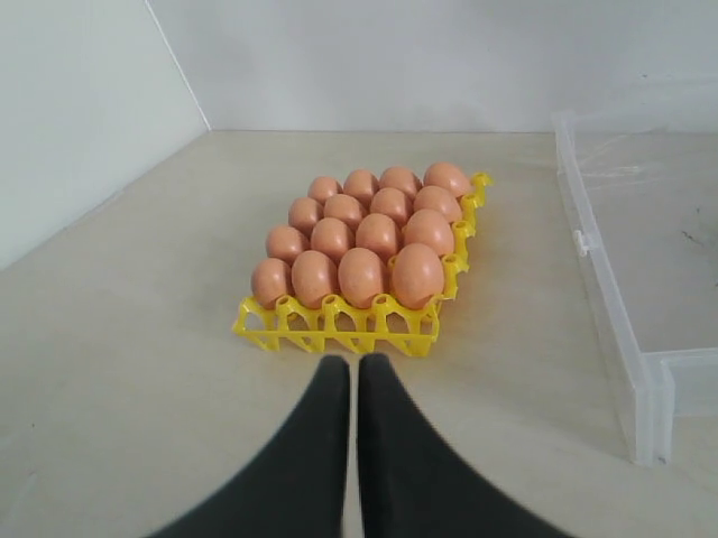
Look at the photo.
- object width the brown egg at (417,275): 43 millimetres.
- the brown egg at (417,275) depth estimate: 449 millimetres.
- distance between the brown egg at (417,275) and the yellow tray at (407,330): 53 millimetres.
